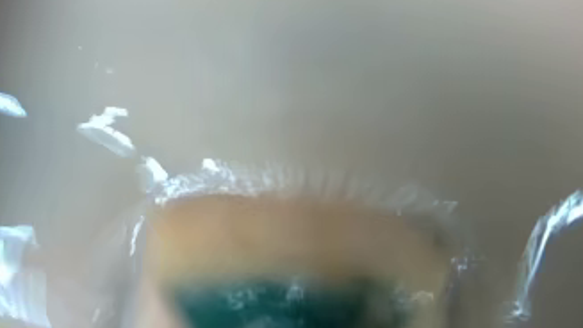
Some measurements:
### How far from the camera would you say the spot located at (287, 307) is in centimetres?
The camera is 9.8 centimetres from the spot located at (287, 307).

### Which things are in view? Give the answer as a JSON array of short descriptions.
["blurry tan and dark green object", "shiny, clear plastic-like material", "plain greyish-brown background"]

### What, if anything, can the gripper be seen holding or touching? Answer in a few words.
Can't tell; no gripper clearly visible

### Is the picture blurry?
Yes, the picture is very blurry.

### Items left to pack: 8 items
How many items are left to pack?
There are 8 items left to pack.

### What distance separates pixel (24, 180) from the camera in centimetres?
Close to 10.2 centimetres.

### how far is the spot located at (287, 307) from pixel (430, 302) in real life
(Unit: centimetres)
About 2.8 centimetres, straight-line.

### How far is pixel (393, 311) from where the picture was taken in centimetres?
Maybe 10.5 centimetres.

